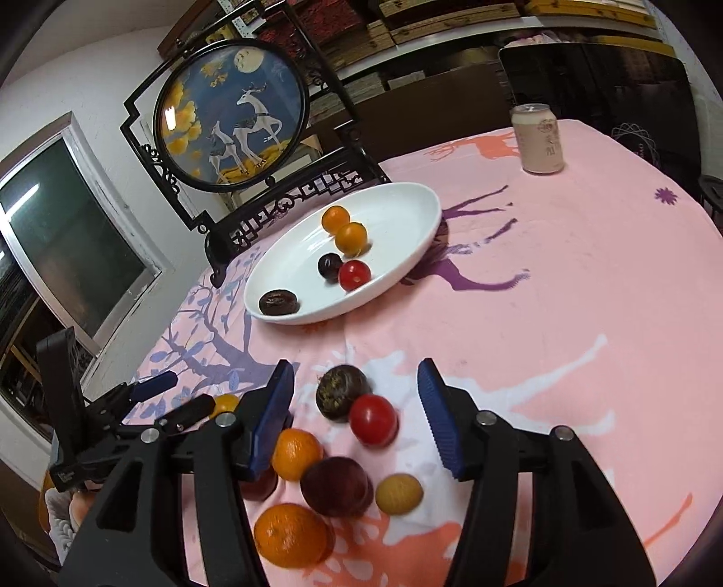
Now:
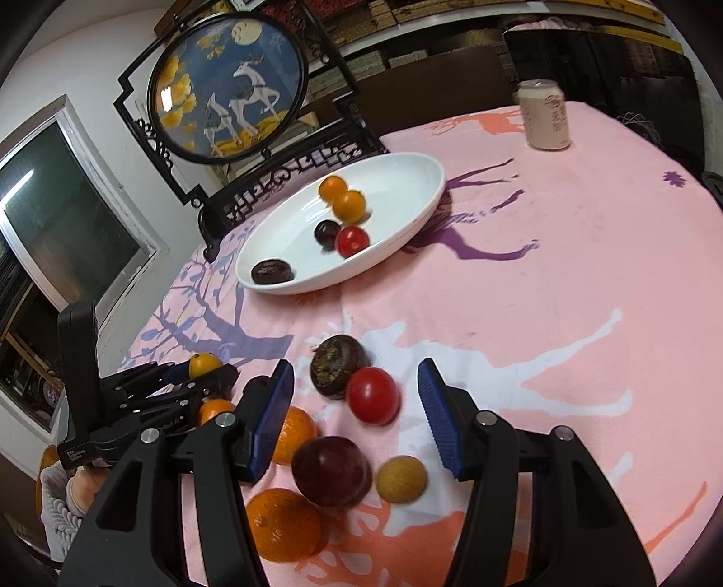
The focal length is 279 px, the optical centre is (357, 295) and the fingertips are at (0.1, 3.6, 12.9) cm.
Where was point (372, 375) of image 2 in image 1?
[372, 400]
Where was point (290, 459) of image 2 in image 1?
[299, 477]
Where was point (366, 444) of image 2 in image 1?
[367, 463]
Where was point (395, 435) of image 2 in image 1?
[393, 455]
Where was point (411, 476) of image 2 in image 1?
[407, 491]
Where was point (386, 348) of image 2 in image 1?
[385, 376]
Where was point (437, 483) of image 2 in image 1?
[431, 498]
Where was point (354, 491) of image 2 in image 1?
[357, 504]
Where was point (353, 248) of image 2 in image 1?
[355, 281]
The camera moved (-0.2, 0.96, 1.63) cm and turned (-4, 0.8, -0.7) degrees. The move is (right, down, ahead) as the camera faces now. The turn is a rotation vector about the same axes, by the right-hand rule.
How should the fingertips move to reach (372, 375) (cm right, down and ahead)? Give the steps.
Match in image 1: (372, 400)
Lens distortion: small
Corrected for the turn = (372, 400) rotated by (4, -0.8, 0.7) degrees = (367, 378)
Disparity in x = 367 − 372 = -5 px, too small to triangulate
Depth ≈ 14.5 cm
Right of the camera = (x − centre x) × depth ÷ focal length = (372 − 357) × 14.5 ÷ 279 = 0.8 cm
Down from the camera = (y − centre y) × depth ÷ focal length = (375 − 295) × 14.5 ÷ 279 = 4.2 cm
Offset = (right, down, depth) − fingertips = (0.8, 4.2, 14.5) − (0.1, 3.6, 12.9) = (0.7, 0.6, 1.6) cm
Between the fingers? maybe
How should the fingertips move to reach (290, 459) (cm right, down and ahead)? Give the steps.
Match in image 1: (299, 477)
Lens distortion: too large to triangulate
Depth ≈ 13.4 cm
Right of the camera ≈ -3.8 cm
Down from the camera ≈ 9.3 cm
Offset = (right, down, depth) − fingertips = (-3.8, 9.3, 13.4) − (0.1, 3.6, 12.9) = (-3.9, 5.7, 0.5) cm
Between the fingers? no
